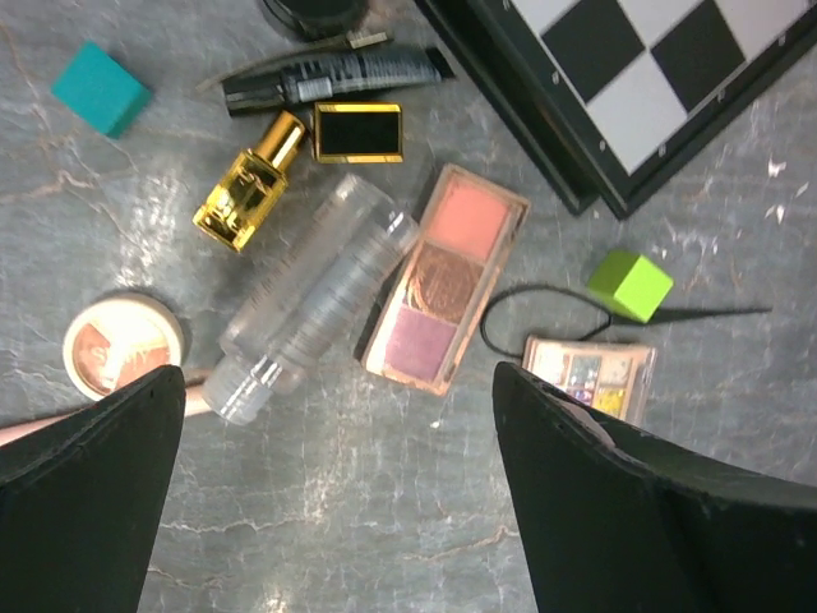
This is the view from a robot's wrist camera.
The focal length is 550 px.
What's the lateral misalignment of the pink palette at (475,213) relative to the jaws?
right by 2.6 in
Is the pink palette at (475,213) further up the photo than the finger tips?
yes
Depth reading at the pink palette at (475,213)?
10.2 in
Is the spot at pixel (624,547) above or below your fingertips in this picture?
below
